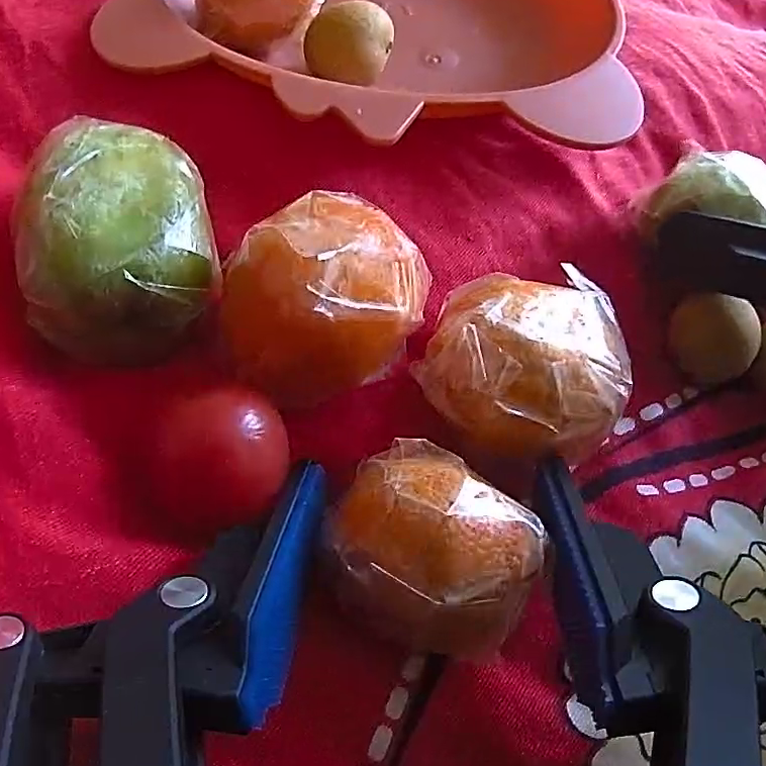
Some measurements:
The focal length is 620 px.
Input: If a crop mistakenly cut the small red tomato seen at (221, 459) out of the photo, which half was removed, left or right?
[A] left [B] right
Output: A
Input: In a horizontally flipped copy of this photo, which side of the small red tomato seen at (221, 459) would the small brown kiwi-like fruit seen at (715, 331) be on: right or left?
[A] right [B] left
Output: B
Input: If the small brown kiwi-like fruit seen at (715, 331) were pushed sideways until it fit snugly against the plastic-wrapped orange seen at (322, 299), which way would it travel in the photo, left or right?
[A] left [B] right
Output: A
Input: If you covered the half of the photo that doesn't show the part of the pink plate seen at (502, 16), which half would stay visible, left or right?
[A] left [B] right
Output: B
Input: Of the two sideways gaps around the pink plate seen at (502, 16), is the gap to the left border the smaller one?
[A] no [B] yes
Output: A
